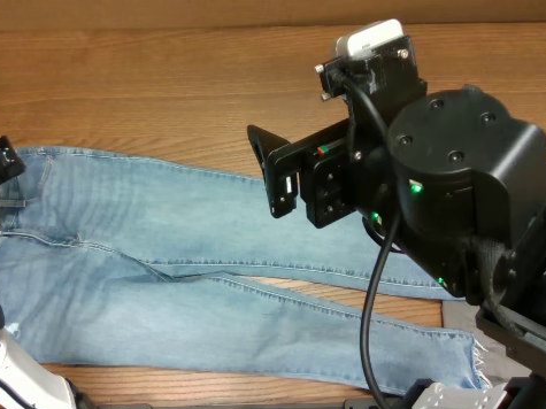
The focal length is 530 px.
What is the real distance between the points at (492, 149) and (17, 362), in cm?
52.7
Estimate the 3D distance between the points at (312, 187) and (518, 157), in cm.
15.0
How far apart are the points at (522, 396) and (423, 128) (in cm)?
33.5
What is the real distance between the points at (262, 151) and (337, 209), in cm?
7.3
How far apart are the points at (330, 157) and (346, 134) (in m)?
0.02
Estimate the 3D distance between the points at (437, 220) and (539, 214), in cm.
5.6
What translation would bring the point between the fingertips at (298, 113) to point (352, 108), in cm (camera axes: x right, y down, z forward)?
4.9, -0.5, 0.7
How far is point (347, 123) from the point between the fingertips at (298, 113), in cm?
8.5
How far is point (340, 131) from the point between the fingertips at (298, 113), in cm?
9.0
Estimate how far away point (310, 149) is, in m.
0.36
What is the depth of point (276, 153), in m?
0.37
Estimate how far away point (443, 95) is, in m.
0.27
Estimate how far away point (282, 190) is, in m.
0.38
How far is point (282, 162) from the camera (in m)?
0.37
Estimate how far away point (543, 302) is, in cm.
25.8
